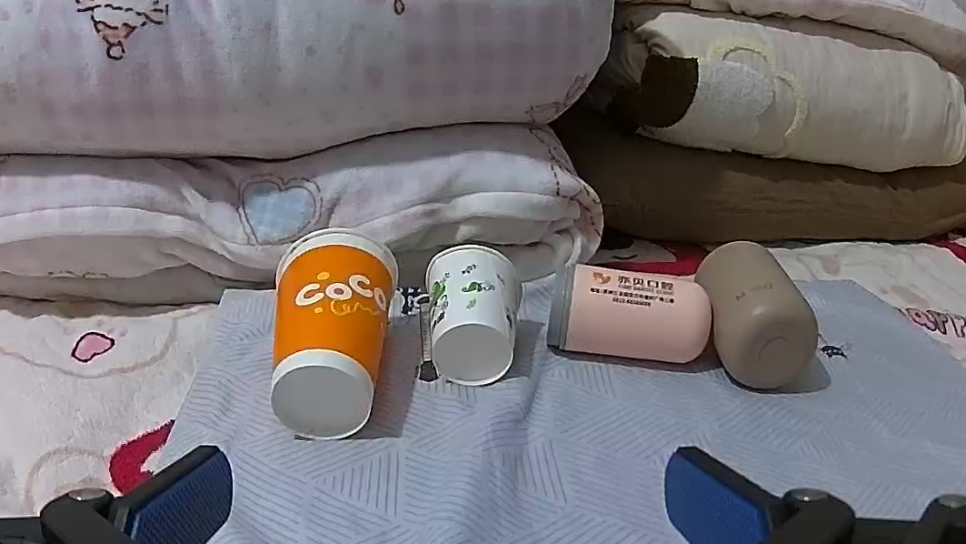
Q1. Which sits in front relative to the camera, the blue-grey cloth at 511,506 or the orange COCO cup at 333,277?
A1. blue-grey cloth

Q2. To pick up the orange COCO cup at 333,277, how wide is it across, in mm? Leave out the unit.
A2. 67

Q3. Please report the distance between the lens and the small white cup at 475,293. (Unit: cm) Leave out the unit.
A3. 43.9

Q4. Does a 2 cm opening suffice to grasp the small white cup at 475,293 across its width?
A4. no

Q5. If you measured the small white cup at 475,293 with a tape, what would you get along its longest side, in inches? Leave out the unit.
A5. 3.8

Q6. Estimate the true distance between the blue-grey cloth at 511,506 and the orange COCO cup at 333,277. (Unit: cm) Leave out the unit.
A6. 18.1

